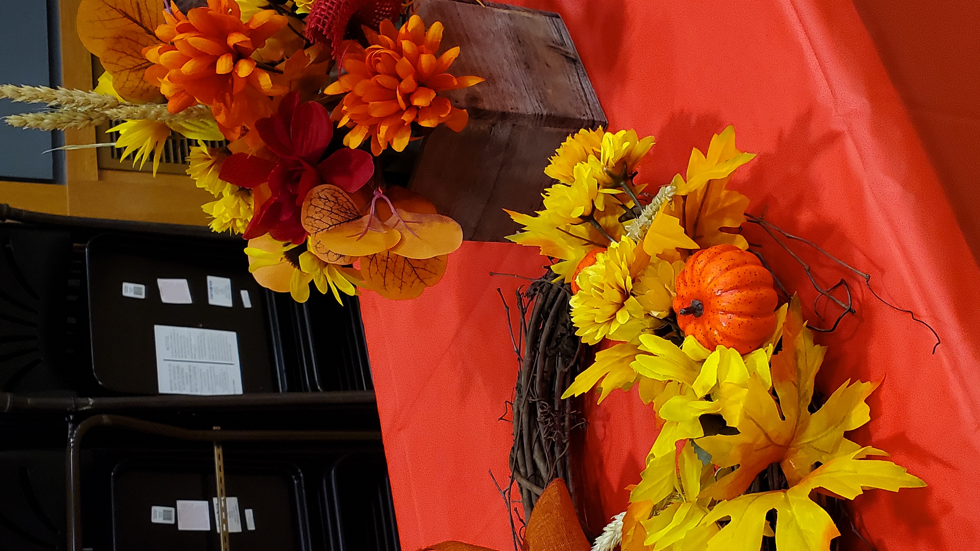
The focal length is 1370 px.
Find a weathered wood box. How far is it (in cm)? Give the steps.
Pixel: (501, 112)
Opposite edges: (478, 239), (521, 9)
Size in the image = √((521 − 478)² + (239 − 9)²) = 234 px
Real size ≈ 17.9 cm
Distance from the camera = focal length × real size ÷ size in the image = 1370 × 17.9 ÷ 234 = 104.8 cm
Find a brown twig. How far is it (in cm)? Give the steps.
Pixel: (841, 284)
Opposite edges: (743, 217), (936, 348)
Size in the image = √((936 − 743)² + (348 − 217)²) = 233 px
Real size ≈ 15.0 cm
Distance from the camera = focal length × real size ÷ size in the image = 1370 × 15.0 ÷ 233 = 88.2 cm
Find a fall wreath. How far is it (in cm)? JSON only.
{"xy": [703, 489], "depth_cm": 76.3}
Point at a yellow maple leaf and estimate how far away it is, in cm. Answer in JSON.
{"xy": [754, 449], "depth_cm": 74.7}
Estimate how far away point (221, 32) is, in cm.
89.1
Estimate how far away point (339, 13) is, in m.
0.90
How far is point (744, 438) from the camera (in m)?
0.74
